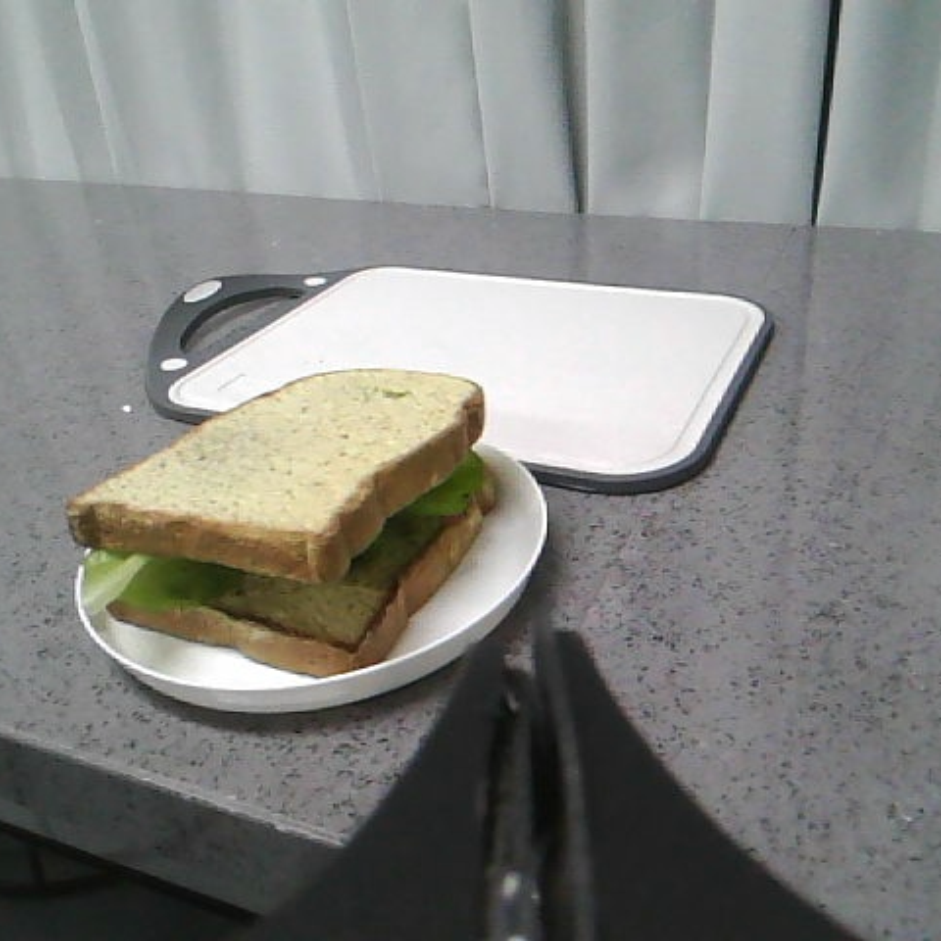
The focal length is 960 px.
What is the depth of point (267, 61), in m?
0.894
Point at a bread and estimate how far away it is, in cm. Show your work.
Location: (265, 491)
Edges: (148, 554), (483, 405)
Size in pixels = sqrt((483 - 148)**2 + (554 - 405)**2) = 367 px
Actual size ~ 13.6 cm
Distance = focal length * actual size / size in pixels = 960 * 13.6 / 367 = 35.6 cm
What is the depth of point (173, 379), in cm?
56.3
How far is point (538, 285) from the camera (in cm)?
66.6
